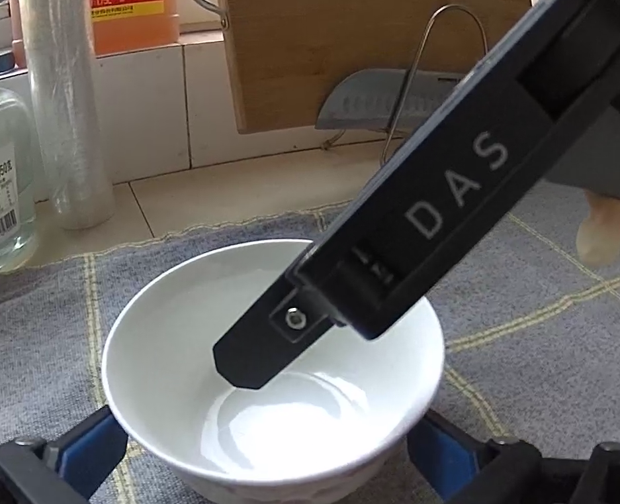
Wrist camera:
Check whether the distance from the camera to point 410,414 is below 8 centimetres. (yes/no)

no

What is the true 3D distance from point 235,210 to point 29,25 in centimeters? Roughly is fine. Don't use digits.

nineteen centimetres

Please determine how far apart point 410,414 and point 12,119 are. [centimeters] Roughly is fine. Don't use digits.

twenty-eight centimetres

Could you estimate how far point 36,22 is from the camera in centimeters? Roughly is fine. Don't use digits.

twenty-five centimetres

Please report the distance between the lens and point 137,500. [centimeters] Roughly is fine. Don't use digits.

fifteen centimetres

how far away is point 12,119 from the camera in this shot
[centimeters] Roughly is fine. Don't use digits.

twenty-six centimetres

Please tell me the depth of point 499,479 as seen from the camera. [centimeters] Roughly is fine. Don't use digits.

eight centimetres

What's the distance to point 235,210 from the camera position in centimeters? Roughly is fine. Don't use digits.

thirty-four centimetres

